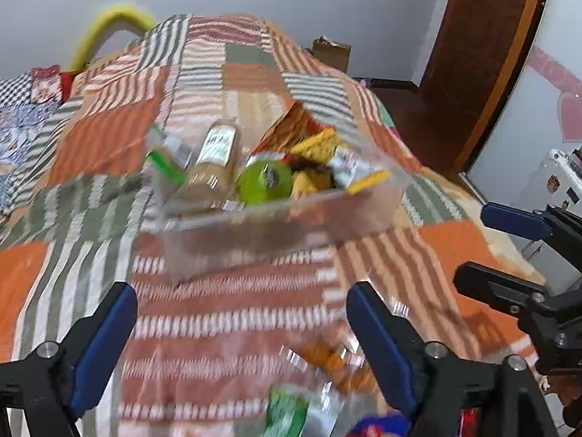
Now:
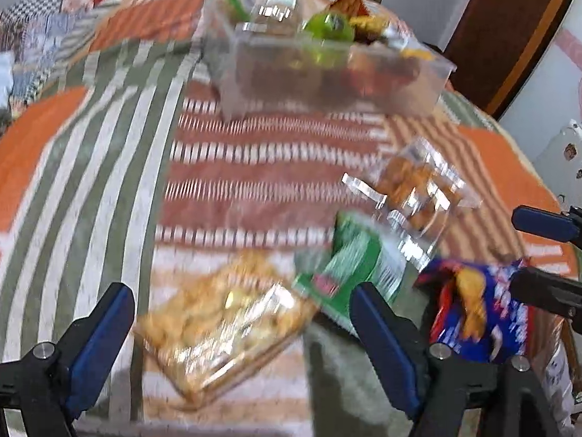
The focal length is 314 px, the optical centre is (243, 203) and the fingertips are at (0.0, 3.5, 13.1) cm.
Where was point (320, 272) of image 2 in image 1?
out of view
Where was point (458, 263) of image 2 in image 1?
[377, 432]
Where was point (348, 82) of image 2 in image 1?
[294, 222]
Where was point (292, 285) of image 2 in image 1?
out of view
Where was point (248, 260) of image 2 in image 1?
out of view
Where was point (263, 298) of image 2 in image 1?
out of view
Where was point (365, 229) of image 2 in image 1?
[291, 406]
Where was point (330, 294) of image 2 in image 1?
out of view
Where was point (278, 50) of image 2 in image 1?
[209, 225]
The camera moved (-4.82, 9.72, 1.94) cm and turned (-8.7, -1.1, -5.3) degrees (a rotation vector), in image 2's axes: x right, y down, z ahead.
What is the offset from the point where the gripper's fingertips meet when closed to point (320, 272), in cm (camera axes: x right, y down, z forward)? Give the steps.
In image 1: out of view, so can't triangulate
Estimated depth ≈ 15.9 cm
Right of the camera ≈ 4.0 cm
Down from the camera ≈ 3.7 cm
From the fingertips = (right, down, depth) − fingertips = (4.0, 3.7, 15.9) − (0.0, 3.5, 13.1) = (4.0, 0.2, 2.8) cm
Between the fingers? no
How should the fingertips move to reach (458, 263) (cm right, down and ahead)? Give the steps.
In image 1: (377, 432)
Lens distortion: too large to triangulate
Estimated depth ≈ 15.1 cm
Right of the camera ≈ 12.7 cm
Down from the camera ≈ 3.6 cm
From the fingertips = (right, down, depth) − fingertips = (12.7, 3.6, 15.1) − (0.0, 3.5, 13.1) = (12.7, 0.1, 2.0) cm
Between the fingers? no
